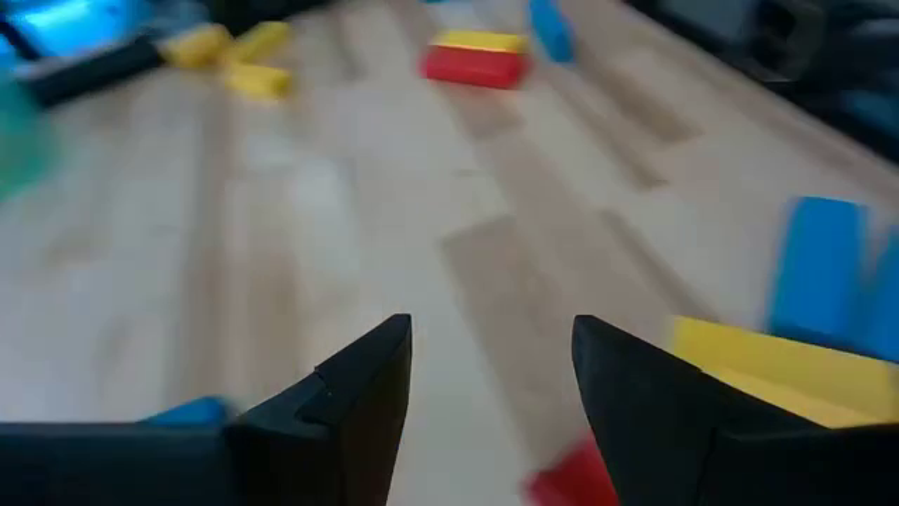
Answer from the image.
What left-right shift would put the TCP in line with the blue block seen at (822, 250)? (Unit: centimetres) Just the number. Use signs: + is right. +15.0
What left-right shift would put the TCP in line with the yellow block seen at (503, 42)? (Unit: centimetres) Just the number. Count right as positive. +2.9
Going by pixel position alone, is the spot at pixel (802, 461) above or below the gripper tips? below
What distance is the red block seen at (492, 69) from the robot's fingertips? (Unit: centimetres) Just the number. 29.6
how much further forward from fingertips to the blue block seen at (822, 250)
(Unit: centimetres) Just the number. 8.9
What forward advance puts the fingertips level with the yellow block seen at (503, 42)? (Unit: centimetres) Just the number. 31.1
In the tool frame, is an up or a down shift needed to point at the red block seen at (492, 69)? up
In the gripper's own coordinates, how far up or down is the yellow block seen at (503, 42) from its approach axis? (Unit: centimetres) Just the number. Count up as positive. +9.4
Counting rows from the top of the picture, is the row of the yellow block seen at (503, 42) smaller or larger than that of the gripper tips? smaller
